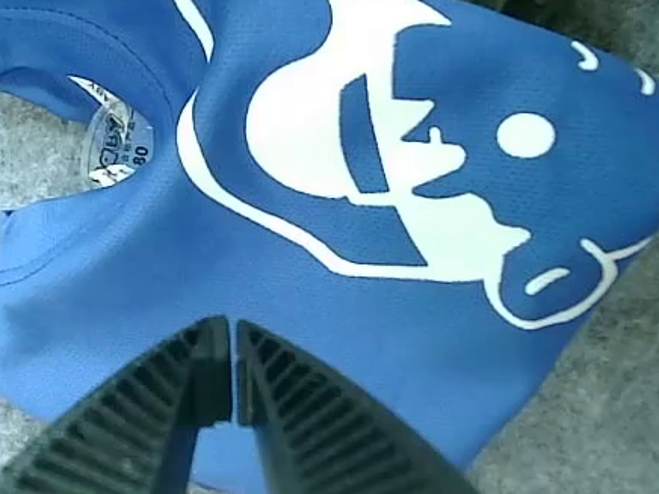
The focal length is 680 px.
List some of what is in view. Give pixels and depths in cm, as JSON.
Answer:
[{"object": "blue shirt", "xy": [392, 236], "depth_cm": 17.1}]

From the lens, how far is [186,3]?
0.512ft

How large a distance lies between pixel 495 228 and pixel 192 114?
0.075 m

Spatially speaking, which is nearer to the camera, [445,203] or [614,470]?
[445,203]

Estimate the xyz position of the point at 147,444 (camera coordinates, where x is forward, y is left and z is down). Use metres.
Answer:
(0.095, 0.026, 0.028)

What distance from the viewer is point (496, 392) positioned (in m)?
0.182

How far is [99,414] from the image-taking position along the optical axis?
0.335 feet

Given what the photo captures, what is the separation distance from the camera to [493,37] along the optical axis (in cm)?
15.1

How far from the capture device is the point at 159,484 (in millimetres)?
92

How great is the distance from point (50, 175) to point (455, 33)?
0.150 meters

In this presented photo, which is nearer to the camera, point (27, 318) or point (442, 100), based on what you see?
point (442, 100)

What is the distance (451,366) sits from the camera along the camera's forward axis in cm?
18.1

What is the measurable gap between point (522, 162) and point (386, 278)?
44mm

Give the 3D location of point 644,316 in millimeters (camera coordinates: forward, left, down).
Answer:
(219, -95, 21)

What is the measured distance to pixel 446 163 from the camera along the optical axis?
0.529 feet

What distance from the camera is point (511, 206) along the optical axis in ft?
0.522

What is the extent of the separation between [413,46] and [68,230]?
10.6 cm

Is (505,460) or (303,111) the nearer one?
(303,111)
